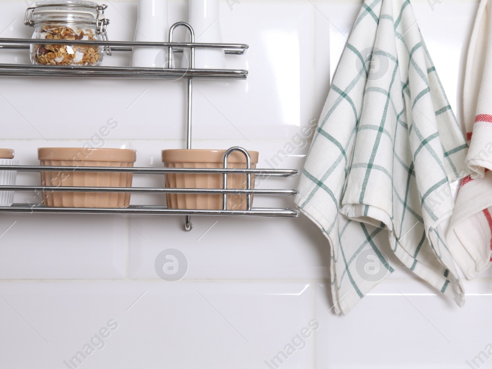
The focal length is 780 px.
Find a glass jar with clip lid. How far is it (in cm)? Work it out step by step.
Location: (67, 30)
Edge pixels: (23, 23), (106, 37)
Size in pixels = √((106 - 23)² + (37 - 23)²) = 84 px
Real size ≈ 8.5 cm
Depth = focal length × real size / size in pixels = 780 × 8.5 / 84 = 78.9 cm
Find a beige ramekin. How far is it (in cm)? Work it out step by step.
Location: (85, 176)
Edge pixels: (41, 176), (131, 176)
Size in pixels = 131 - 41 = 90 px
Real size ≈ 8.8 cm
Depth = focal length × real size / size in pixels = 780 × 8.8 / 90 = 76.3 cm
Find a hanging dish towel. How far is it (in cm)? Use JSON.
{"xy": [385, 154], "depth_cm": 79.3}
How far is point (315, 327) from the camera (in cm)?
85.4
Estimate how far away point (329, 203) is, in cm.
78.9
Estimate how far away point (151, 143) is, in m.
0.86
